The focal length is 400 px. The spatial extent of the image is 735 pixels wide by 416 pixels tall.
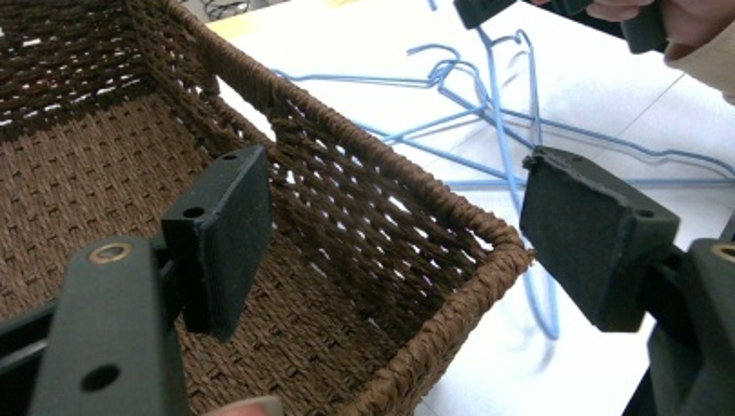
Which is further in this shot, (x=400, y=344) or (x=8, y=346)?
(x=400, y=344)

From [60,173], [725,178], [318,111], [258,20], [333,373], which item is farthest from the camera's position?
[258,20]

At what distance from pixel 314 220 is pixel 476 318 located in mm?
130

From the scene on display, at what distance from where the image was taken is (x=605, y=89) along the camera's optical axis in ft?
1.428

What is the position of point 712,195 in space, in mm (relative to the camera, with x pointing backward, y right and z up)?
(-329, 294, 11)

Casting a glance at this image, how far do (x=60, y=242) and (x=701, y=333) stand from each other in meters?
0.319

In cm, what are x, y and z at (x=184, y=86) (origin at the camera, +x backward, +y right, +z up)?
(-30.2, -14.0, 9.3)

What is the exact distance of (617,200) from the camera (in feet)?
0.257

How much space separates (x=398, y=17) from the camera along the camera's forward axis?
0.534 metres

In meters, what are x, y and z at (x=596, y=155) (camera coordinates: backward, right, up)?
(-0.357, 0.210, 0.048)

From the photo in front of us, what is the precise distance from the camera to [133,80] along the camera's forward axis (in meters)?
0.371

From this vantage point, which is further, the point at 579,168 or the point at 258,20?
the point at 258,20

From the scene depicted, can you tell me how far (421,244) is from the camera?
0.547ft

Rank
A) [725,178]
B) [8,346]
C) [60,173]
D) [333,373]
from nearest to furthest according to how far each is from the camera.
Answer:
[8,346] < [333,373] < [60,173] < [725,178]

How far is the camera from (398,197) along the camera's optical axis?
166 millimetres

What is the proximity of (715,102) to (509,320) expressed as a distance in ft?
1.307

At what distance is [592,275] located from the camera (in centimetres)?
8.5

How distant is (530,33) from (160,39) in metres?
0.452

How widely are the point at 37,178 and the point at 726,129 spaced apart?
0.622 metres

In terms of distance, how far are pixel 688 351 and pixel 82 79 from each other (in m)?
0.434

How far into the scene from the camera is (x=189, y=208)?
0.079 m

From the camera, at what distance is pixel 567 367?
224 mm

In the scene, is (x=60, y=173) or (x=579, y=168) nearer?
(x=579, y=168)
